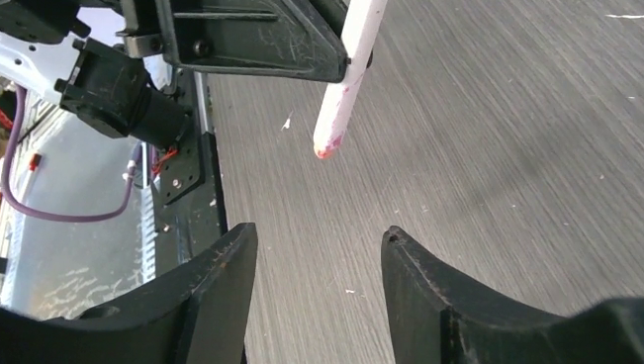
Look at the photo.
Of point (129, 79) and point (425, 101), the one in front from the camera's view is point (425, 101).
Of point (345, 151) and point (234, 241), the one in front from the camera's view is point (234, 241).
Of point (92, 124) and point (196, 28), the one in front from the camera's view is point (196, 28).
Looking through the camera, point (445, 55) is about 35.4 cm away.
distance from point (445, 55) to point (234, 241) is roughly 29.0 cm
